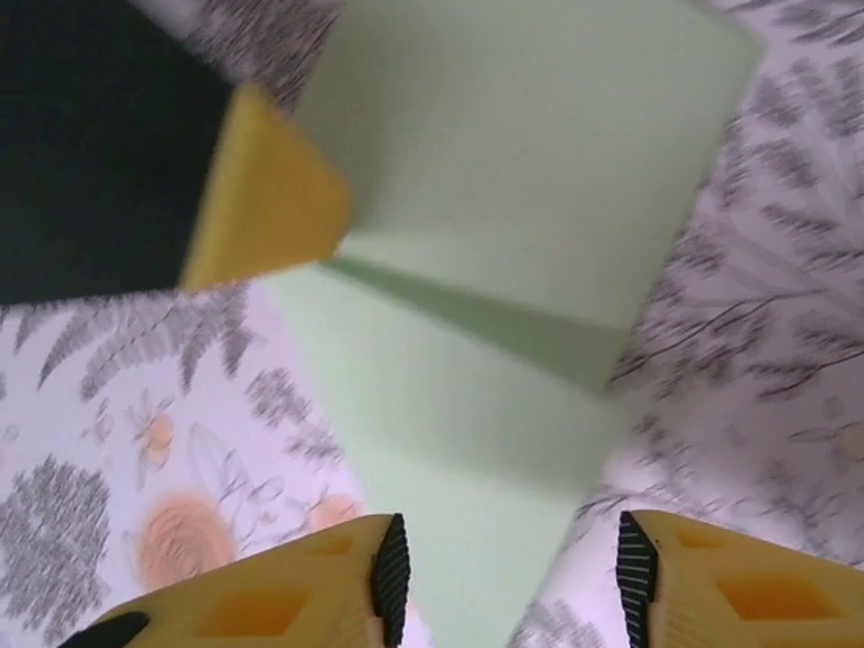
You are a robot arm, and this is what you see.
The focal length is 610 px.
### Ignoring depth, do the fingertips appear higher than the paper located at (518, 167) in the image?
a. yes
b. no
b

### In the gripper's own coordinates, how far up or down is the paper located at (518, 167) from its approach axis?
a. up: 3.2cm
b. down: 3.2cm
a

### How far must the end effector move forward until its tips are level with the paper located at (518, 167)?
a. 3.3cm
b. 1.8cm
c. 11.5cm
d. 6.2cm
c

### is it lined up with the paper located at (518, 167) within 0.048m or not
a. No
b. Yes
b

